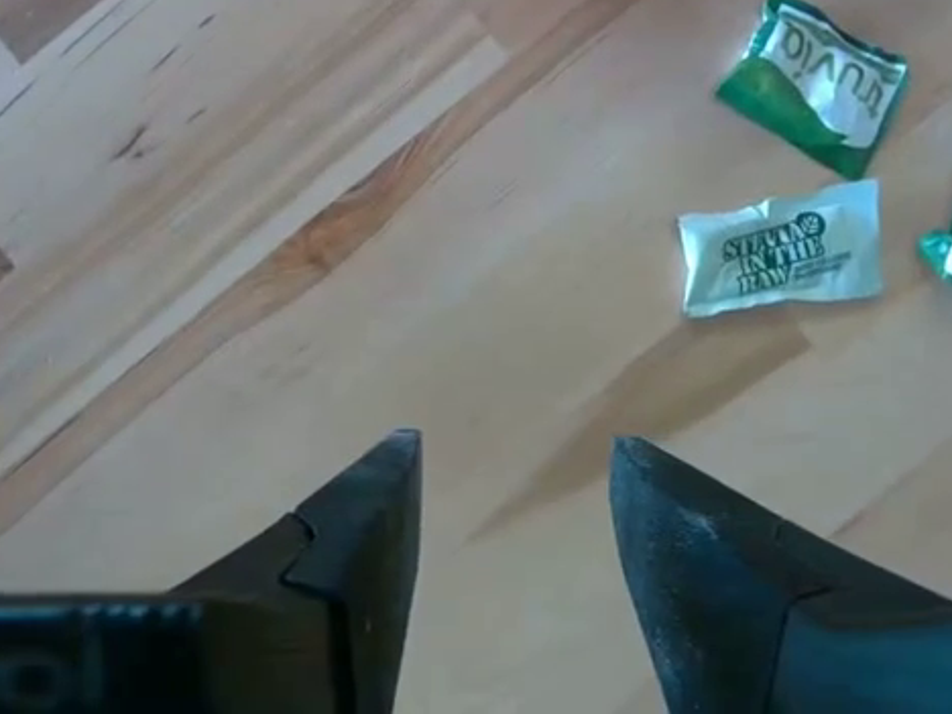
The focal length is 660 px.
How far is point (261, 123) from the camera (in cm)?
19.3
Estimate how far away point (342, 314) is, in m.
0.196
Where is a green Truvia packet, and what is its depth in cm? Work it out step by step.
Location: (814, 82)
Endpoints: (749, 46), (885, 124)
Apparent size = √((885 - 749)² + (124 - 46)²) = 157 px
Physical size ≈ 4.8 cm
Distance from the camera = focal length × physical size / apparent size = 660 × 4.8 / 157 = 20.2 cm
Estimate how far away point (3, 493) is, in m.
0.195
